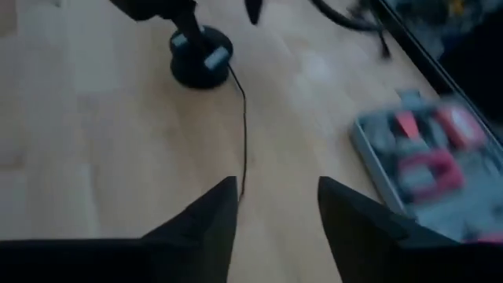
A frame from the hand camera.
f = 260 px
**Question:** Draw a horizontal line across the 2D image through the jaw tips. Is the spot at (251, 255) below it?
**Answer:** Yes.

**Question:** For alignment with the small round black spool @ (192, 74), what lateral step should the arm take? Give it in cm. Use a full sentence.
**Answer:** The horizontal offset in the image from the tool tip to the small round black spool @ (192, 74) is 7.7 cm left.

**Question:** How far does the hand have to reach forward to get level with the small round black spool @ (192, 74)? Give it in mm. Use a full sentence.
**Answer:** The approach depth from the fingertips to the small round black spool @ (192, 74) is about 186 mm.

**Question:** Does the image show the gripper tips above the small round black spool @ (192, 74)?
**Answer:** No.

